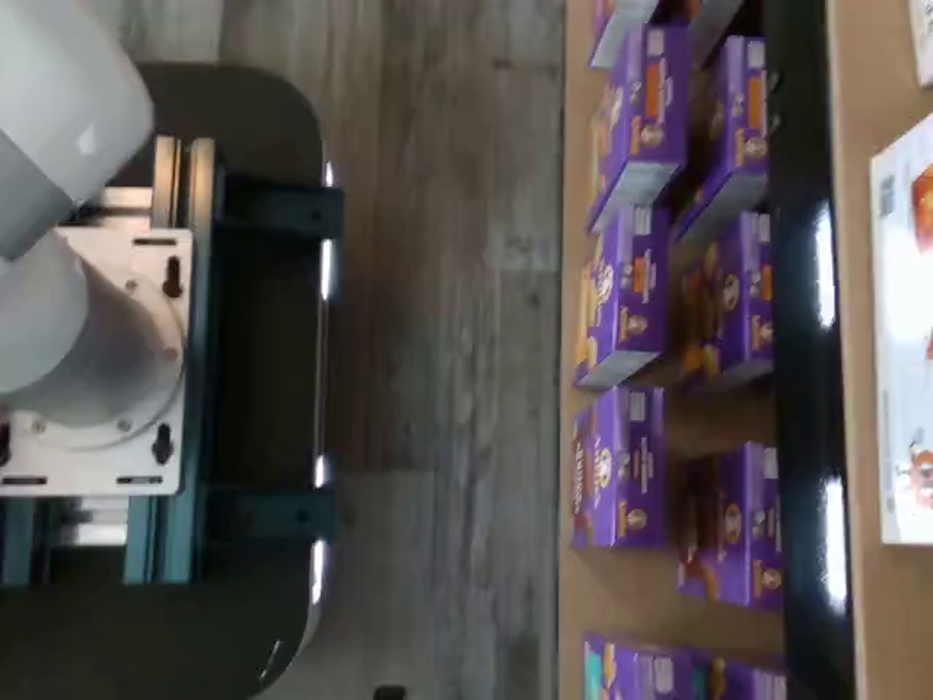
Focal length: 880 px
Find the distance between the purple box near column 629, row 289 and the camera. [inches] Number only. 31.3
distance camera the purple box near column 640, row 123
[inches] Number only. 32.4
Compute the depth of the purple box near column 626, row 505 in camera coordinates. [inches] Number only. 29.8
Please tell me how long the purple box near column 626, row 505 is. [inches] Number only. 5.4
